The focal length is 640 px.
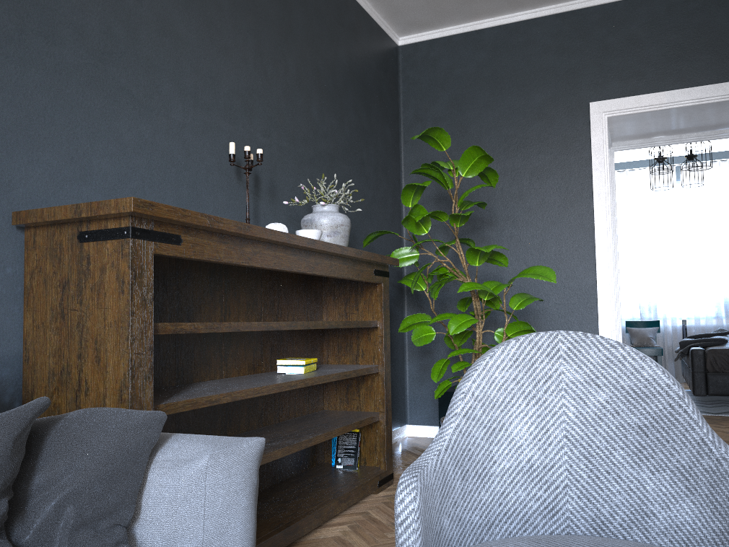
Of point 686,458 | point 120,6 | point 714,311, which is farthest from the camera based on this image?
point 714,311

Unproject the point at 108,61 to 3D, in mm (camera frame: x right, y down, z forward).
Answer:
(-884, -732, 2221)

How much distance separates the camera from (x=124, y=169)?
7.42 feet

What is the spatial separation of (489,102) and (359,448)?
8.73 feet

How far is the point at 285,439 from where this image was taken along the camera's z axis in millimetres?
2584

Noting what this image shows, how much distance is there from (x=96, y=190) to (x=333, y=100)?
6.53ft

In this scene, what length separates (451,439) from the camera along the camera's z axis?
122 centimetres

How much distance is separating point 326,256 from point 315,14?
1.70 meters

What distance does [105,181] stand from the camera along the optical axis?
218 cm

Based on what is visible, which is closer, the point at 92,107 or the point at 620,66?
the point at 92,107

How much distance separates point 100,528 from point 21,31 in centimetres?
151

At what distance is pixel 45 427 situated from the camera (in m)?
1.20

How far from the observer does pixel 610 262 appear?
13.8ft

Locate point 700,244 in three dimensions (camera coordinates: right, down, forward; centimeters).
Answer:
(423, -37, 807)

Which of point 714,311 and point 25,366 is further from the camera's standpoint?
point 714,311

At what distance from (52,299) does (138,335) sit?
0.31 meters

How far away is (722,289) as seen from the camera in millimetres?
7894

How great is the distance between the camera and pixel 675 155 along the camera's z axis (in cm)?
843

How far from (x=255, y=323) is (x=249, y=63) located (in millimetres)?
1403

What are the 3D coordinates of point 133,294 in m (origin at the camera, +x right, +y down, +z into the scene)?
(-0.61, 0.06, 1.69)

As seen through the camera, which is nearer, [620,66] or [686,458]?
[686,458]

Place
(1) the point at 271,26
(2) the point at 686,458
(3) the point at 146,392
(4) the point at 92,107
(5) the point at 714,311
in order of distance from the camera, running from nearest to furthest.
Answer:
(2) the point at 686,458 < (3) the point at 146,392 < (4) the point at 92,107 < (1) the point at 271,26 < (5) the point at 714,311

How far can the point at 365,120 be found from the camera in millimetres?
4271
